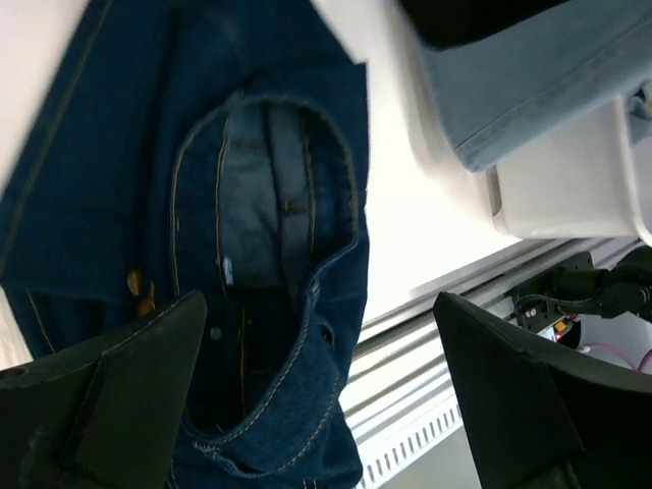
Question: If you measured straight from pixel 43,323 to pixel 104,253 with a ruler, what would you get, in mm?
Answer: 58 mm.

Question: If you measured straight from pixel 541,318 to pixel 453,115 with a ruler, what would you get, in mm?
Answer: 303 mm.

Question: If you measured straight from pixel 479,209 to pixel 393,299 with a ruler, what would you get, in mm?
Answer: 177 mm.

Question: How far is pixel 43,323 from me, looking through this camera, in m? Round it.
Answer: 0.26 m.

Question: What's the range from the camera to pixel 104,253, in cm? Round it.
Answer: 27 cm.

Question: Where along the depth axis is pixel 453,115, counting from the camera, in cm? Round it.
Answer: 43 cm.

